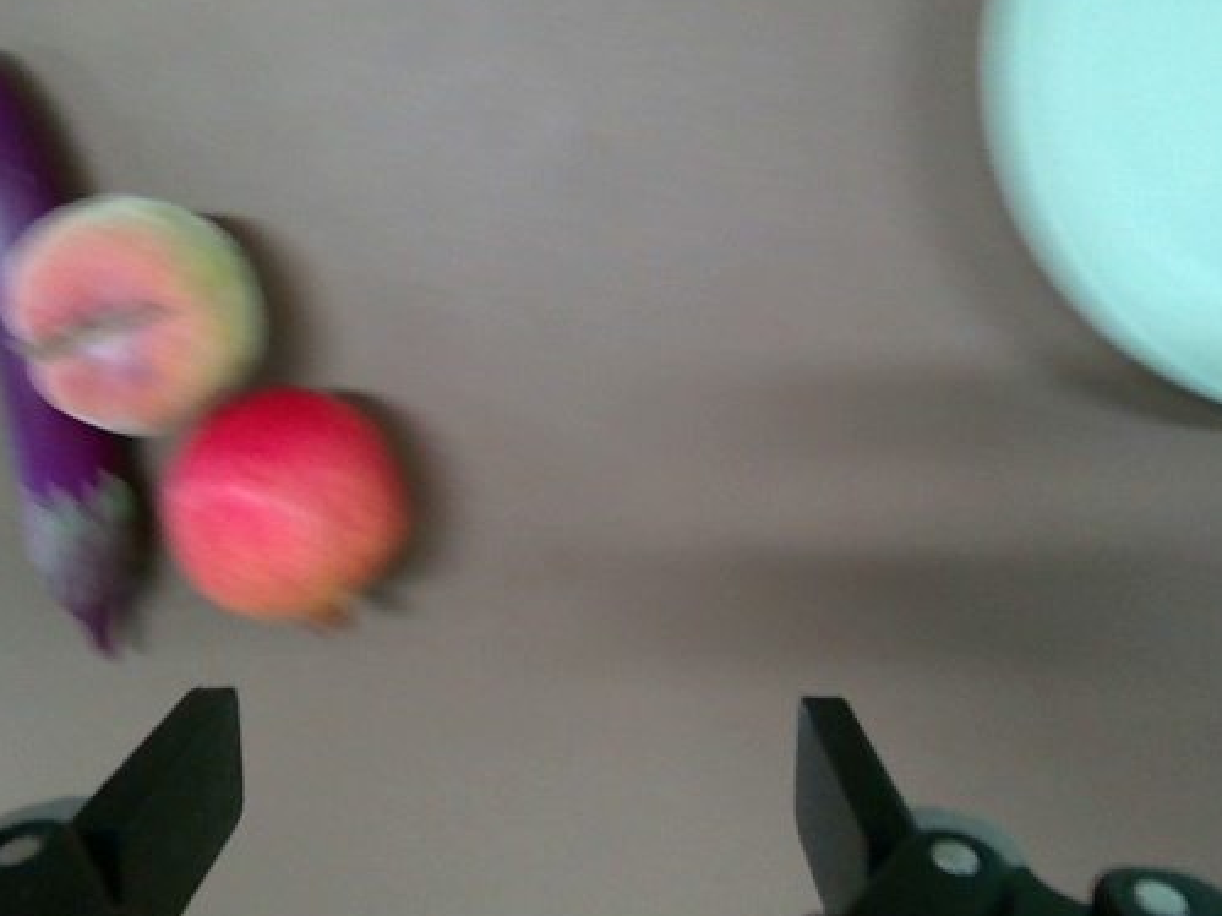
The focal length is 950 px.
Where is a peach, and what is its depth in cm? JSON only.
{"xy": [128, 302], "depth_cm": 30.7}
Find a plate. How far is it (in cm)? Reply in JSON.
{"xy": [1174, 28], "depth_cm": 29.0}
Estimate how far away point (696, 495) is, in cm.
34.4
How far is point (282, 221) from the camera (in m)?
0.361
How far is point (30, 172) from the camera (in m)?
0.349
